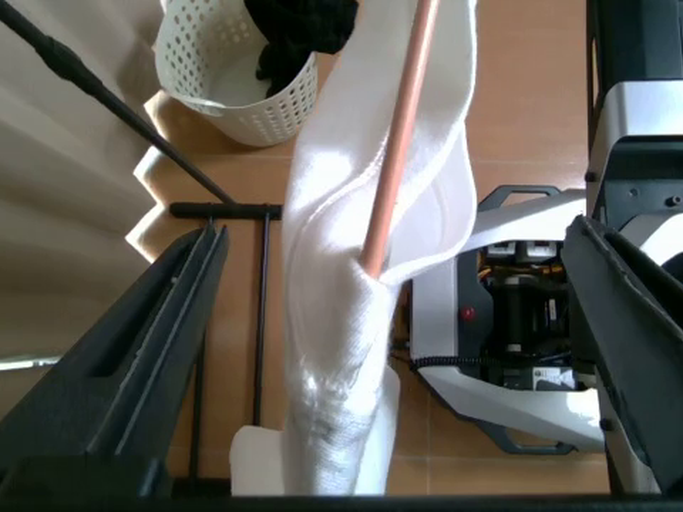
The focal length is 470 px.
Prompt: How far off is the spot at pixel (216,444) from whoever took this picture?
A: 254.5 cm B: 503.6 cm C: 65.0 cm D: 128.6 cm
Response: D: 128.6 cm

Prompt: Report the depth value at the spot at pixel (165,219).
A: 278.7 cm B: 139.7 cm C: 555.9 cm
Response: B: 139.7 cm

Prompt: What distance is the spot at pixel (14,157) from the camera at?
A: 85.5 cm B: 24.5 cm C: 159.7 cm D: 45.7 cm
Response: A: 85.5 cm

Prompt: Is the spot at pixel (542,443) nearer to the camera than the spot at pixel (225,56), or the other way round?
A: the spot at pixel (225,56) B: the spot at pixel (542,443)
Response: B: the spot at pixel (542,443)

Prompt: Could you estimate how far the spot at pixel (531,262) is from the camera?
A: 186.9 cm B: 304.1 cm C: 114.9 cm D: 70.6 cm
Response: C: 114.9 cm

